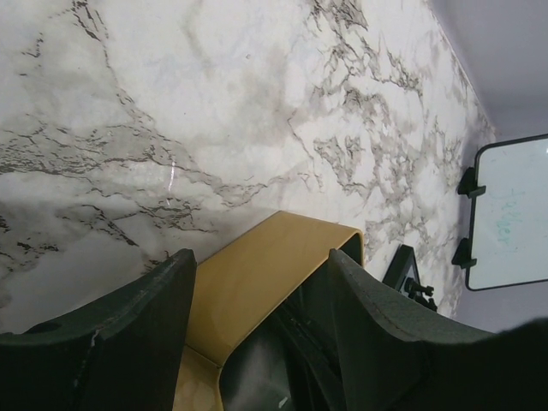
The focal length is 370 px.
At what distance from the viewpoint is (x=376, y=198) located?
1.097 feet

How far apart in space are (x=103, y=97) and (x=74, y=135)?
17 mm

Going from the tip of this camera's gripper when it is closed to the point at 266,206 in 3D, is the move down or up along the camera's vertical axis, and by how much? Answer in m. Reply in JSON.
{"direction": "up", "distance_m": 0.020}

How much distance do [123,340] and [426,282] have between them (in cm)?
53.8

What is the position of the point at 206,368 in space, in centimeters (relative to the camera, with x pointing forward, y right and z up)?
(13.5, -2.5, -6.0)

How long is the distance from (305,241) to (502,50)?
1.409 ft

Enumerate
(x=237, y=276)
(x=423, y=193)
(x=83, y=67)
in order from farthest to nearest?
(x=423, y=193) > (x=237, y=276) > (x=83, y=67)

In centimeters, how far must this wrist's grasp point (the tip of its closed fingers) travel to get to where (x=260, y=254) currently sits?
3.1

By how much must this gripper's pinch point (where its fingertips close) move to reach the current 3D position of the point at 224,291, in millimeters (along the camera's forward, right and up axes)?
(9, -16, -16)

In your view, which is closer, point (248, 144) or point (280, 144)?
point (248, 144)

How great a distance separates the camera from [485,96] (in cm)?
59.7

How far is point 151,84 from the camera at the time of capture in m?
0.144

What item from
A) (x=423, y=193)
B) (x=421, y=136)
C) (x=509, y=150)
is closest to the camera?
(x=421, y=136)

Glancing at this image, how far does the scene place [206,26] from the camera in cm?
15.9

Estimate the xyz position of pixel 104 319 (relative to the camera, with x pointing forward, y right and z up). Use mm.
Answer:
(78, -36, -24)

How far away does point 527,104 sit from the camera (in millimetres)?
597

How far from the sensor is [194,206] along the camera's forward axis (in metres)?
0.172

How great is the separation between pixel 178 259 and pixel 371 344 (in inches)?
2.88

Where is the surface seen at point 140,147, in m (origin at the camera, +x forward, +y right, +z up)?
(0.145, -0.052, 0.022)

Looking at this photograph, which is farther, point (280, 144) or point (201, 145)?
point (280, 144)

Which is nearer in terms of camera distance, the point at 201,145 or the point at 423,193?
the point at 201,145

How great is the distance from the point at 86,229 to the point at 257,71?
110 mm

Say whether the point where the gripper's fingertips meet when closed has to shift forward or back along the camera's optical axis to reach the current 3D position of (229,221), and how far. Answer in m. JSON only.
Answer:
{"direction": "forward", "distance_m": 0.042}

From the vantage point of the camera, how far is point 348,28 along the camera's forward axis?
9.68 inches

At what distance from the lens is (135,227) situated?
0.491ft

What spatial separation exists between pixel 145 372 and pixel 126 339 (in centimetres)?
1.7

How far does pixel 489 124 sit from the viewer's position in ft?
2.288
